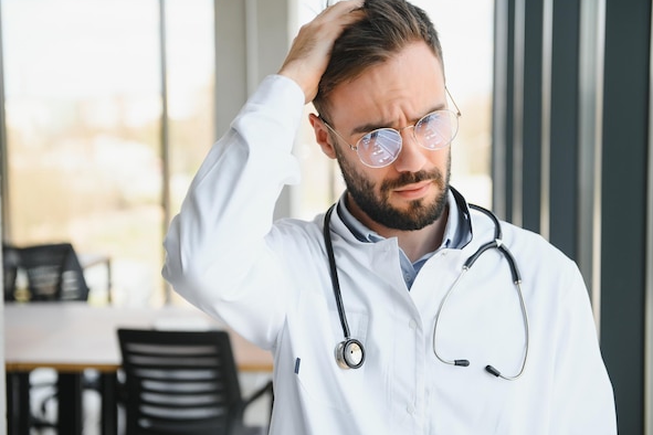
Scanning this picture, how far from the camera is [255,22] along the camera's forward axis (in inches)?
226

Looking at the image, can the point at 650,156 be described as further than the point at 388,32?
Yes

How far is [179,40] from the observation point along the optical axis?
5960mm

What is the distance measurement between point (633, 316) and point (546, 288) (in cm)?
82

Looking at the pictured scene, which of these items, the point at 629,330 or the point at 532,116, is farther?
the point at 532,116

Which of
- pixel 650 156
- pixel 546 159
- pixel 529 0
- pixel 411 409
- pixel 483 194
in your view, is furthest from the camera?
pixel 483 194

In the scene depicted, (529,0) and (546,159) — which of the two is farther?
(529,0)

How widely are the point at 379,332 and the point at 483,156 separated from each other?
173 inches

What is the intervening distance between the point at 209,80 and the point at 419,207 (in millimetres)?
5005

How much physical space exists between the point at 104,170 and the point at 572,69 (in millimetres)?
4705

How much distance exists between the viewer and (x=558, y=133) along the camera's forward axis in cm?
253

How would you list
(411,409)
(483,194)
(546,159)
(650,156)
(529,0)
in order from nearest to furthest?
(411,409)
(650,156)
(546,159)
(529,0)
(483,194)

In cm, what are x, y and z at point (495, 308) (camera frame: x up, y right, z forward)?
(-16, 30, 123)

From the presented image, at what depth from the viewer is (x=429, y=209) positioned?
124cm

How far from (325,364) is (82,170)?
5487 millimetres

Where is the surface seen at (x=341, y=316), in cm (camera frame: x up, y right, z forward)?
(-18, 3, 123)

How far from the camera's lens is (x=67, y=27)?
601 cm

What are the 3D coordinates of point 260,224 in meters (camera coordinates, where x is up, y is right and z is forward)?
(-0.01, -0.11, 1.17)

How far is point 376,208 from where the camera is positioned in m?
1.28

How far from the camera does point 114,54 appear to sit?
237 inches

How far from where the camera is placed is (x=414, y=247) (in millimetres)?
1340

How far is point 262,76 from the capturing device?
579 centimetres

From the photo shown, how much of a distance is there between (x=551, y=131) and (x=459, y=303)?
1.53 metres
